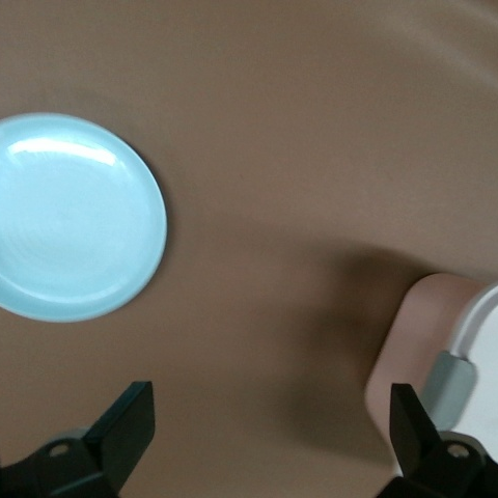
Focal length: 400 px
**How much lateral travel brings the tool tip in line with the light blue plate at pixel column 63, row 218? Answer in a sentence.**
I'd say 209 millimetres left.

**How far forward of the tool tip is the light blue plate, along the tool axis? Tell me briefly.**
Roughly 217 millimetres ahead of the tips.

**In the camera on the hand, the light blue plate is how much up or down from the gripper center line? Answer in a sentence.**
Go 76 millimetres up.

